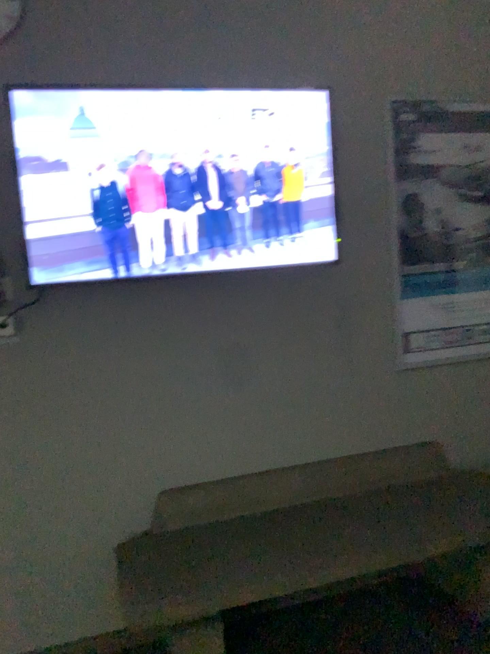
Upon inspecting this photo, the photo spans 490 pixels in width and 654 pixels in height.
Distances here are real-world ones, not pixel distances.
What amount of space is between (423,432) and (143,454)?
4.29 feet

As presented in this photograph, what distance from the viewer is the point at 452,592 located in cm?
230

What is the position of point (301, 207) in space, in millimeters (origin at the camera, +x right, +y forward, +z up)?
(237, 2262, 468)

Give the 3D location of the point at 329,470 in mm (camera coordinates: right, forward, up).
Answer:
(378, 2414, -664)

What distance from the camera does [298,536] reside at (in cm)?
206

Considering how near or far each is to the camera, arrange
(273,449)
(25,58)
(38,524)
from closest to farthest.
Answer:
1. (25,58)
2. (38,524)
3. (273,449)

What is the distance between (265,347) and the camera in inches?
92.0

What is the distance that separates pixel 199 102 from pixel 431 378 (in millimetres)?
1594

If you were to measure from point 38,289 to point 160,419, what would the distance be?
27.7 inches

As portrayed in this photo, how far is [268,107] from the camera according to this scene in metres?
2.20

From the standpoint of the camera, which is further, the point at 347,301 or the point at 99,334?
the point at 347,301

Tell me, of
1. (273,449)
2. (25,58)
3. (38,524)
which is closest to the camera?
(25,58)

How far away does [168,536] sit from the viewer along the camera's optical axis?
2141 mm

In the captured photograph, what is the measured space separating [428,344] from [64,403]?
1639mm

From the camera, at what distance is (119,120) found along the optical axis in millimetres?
2039

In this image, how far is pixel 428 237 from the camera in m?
2.52

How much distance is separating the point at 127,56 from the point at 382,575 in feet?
8.06

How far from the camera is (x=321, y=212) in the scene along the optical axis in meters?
2.29

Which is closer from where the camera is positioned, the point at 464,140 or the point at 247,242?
the point at 247,242

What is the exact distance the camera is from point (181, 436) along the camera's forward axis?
2.27 metres

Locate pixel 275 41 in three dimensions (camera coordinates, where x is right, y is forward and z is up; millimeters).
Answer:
(133, 2281, 1165)

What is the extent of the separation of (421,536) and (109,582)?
1.23 meters

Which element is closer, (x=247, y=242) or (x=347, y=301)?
(x=247, y=242)
